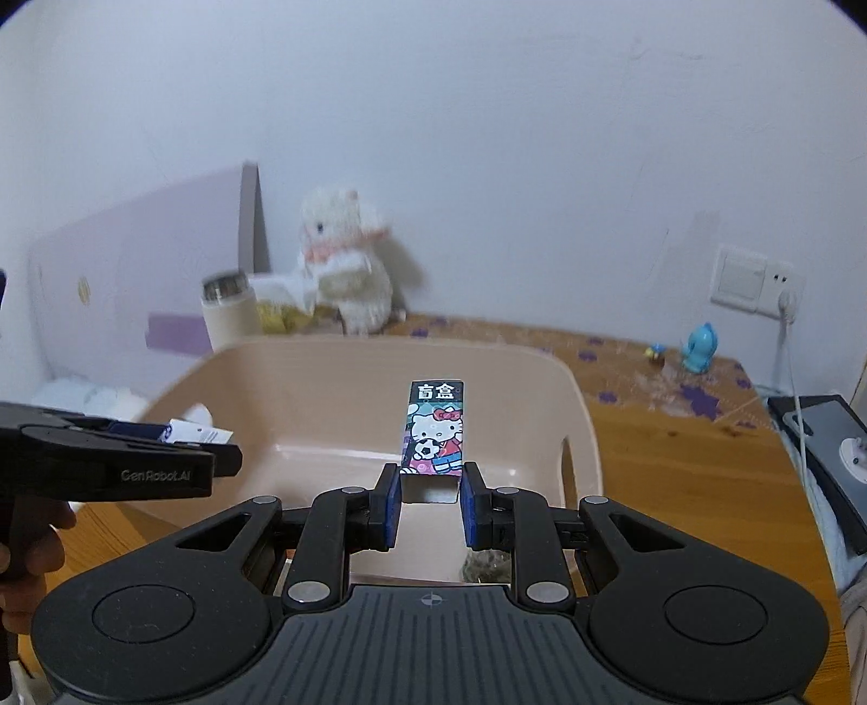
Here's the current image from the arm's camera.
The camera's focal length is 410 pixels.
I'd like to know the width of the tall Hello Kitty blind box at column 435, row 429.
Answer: 0.021 metres
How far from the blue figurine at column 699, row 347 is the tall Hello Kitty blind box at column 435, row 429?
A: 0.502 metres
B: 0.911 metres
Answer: A: 0.502 metres
